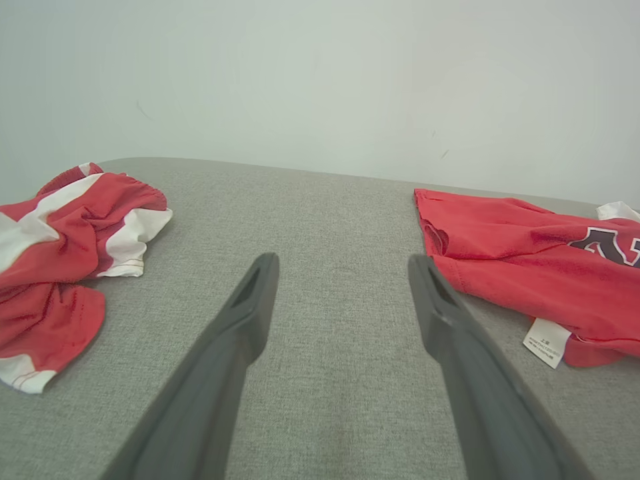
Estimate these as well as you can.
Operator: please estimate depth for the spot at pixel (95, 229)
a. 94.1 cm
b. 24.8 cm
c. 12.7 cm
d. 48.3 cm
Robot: b
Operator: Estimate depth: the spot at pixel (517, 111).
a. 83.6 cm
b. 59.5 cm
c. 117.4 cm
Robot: b
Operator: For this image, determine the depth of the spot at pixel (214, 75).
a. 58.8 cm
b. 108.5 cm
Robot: a
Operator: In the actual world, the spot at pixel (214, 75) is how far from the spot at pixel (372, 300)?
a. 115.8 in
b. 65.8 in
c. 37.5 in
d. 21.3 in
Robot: d
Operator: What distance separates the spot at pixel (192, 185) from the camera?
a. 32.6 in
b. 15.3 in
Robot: b
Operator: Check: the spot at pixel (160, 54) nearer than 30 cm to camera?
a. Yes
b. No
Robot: b
